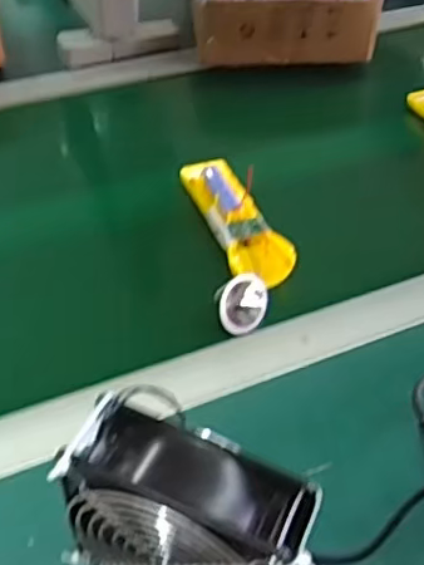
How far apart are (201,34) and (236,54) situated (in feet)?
0.153

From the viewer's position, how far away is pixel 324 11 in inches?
31.30

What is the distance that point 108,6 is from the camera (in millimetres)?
786

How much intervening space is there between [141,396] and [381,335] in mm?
243

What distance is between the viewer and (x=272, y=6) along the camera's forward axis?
2.555ft

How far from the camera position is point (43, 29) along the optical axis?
3.339 feet

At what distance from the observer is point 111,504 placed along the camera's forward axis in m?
0.358

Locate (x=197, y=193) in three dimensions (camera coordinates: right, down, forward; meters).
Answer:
(-0.013, -0.083, 0.667)

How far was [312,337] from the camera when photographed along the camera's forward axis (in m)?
0.555

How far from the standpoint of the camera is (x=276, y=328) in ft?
1.834

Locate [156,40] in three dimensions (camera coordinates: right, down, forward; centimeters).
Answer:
(-6.7, -29.2, 85.7)

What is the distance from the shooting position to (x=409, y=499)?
458mm

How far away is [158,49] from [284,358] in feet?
1.596

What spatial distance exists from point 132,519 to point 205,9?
601mm

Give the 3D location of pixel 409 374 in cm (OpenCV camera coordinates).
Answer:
(14.6, 6.7, 53.0)

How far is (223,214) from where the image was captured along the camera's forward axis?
62.6 cm

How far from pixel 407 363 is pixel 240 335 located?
4.97 inches
